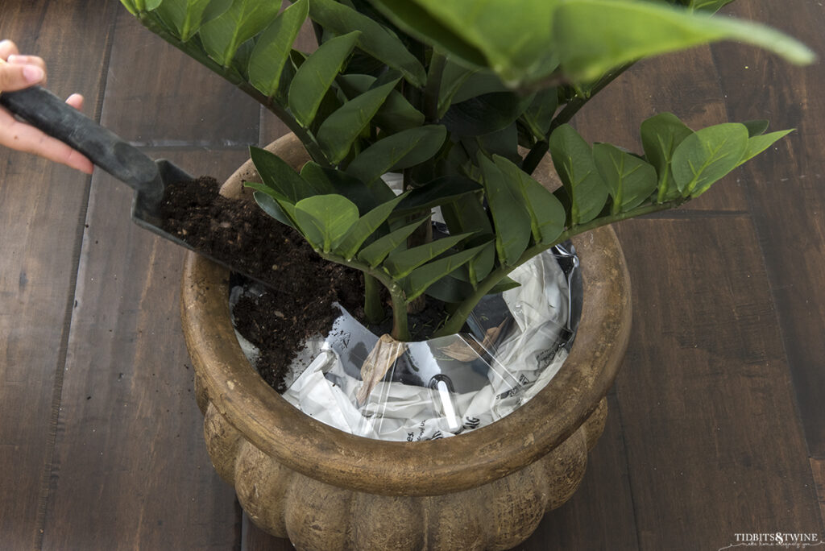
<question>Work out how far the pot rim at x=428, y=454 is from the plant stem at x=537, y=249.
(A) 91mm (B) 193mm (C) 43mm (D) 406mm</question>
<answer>(B)</answer>
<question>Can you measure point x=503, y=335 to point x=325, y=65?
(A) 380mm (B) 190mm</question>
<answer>(A)</answer>
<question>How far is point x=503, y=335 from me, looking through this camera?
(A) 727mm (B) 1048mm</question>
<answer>(B)</answer>
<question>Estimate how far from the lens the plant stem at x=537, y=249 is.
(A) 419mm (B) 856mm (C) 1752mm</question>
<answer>(B)</answer>
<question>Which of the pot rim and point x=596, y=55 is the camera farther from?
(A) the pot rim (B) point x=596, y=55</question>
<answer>(A)</answer>
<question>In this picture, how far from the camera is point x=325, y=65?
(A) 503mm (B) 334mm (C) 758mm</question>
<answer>(C)</answer>
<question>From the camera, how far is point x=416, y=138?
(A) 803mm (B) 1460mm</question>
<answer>(A)</answer>
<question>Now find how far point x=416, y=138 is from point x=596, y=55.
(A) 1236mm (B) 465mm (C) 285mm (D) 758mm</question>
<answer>(C)</answer>
